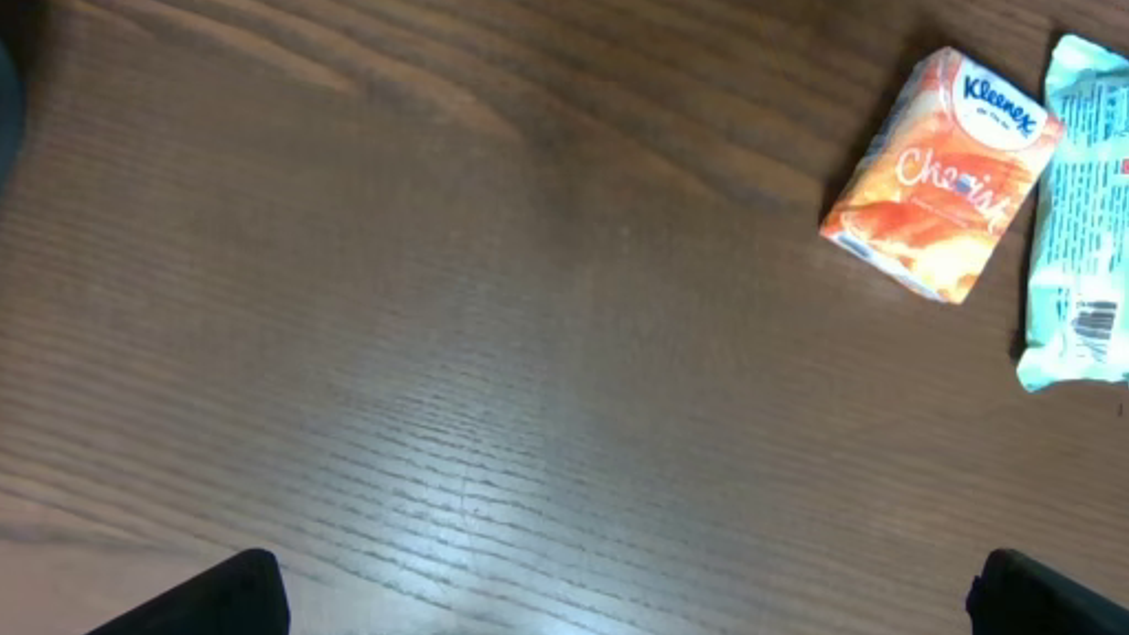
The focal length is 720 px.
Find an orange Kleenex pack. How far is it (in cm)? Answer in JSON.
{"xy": [922, 212], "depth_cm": 24.3}
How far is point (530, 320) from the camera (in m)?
0.266
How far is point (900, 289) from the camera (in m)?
0.276
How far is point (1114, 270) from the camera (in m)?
0.244
